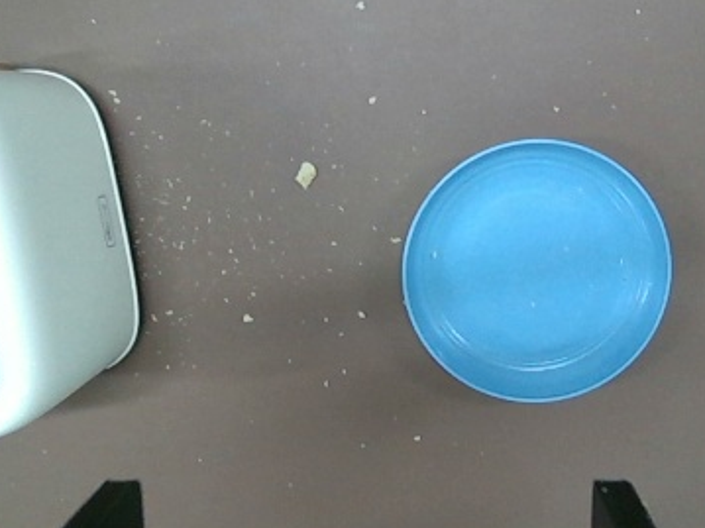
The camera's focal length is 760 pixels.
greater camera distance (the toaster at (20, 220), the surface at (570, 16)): The surface at (570, 16)
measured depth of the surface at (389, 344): 0.60 m
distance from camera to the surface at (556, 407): 0.60 m
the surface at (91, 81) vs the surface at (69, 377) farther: The surface at (91, 81)
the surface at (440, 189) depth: 0.55 m
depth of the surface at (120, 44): 0.58 m
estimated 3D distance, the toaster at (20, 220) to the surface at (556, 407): 0.41 m
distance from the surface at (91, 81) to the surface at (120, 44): 0.04 m
